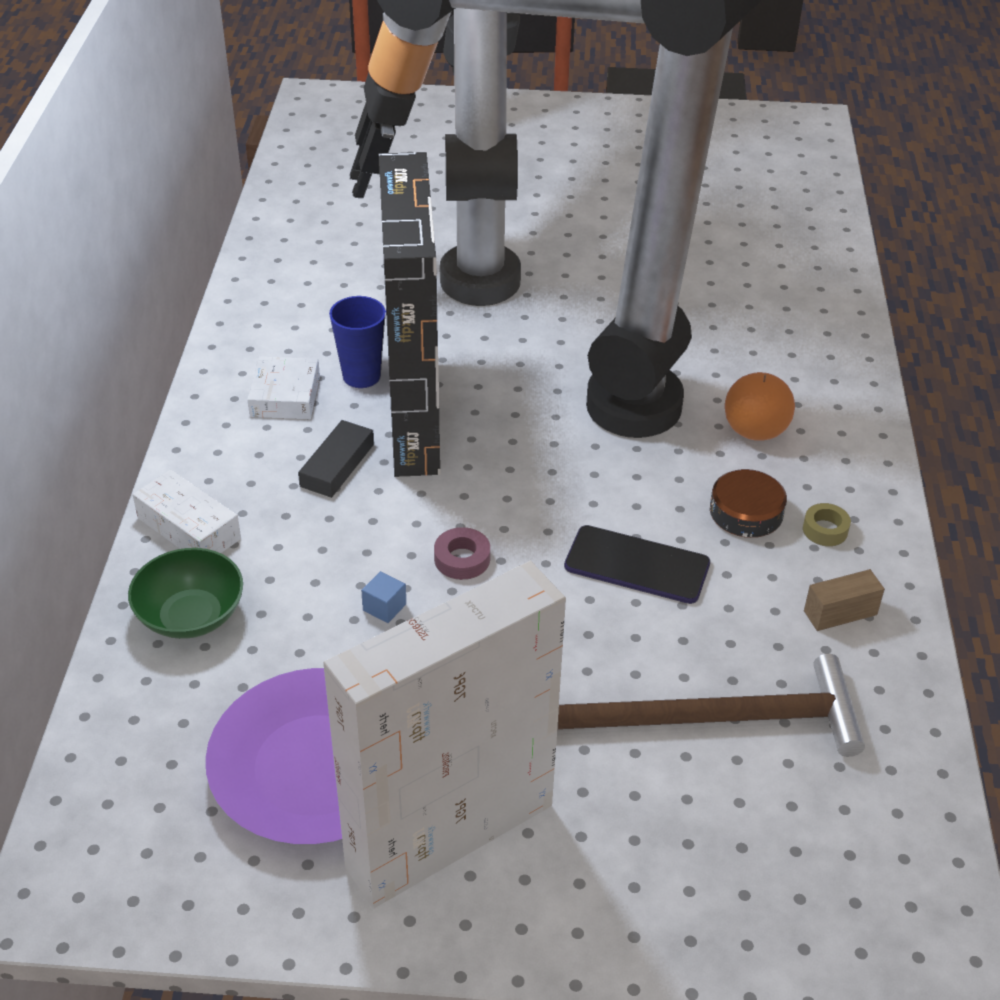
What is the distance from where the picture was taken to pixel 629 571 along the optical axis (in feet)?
5.299

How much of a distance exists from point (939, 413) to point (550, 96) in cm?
120.0

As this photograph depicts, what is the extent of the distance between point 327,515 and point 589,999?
650 mm

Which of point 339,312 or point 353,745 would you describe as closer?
point 353,745

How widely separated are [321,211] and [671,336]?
65.3 centimetres

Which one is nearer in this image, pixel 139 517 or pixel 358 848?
pixel 358 848

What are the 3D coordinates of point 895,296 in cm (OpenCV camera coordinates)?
(91.4, -47.0, 339.6)

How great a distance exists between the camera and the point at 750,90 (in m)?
4.086

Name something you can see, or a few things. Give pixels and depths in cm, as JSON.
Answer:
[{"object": "can", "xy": [748, 503], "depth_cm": 165.7}]

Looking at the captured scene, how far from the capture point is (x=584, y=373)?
73.84 inches

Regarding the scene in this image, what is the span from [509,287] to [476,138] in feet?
0.707

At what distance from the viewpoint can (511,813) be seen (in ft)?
4.477

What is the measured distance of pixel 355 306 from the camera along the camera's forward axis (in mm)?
1826

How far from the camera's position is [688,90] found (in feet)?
4.843

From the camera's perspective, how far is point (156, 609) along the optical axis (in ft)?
5.140

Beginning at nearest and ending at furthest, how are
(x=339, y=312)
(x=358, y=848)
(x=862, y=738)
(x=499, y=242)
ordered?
1. (x=358, y=848)
2. (x=862, y=738)
3. (x=339, y=312)
4. (x=499, y=242)

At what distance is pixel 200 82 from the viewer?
226.0 centimetres

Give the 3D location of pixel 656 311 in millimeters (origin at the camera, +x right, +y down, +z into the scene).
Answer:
(179, -215, 1679)
